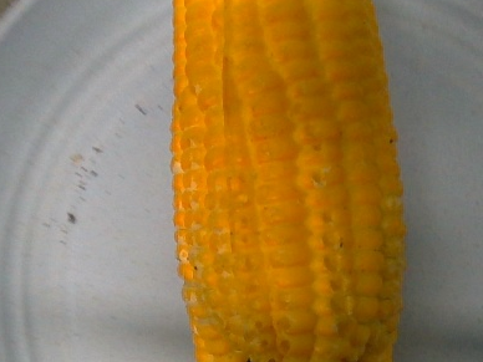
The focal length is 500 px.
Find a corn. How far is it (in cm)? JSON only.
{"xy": [289, 227], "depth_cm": 8.9}
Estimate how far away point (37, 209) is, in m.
0.156
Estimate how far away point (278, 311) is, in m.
0.088
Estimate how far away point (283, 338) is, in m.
0.088
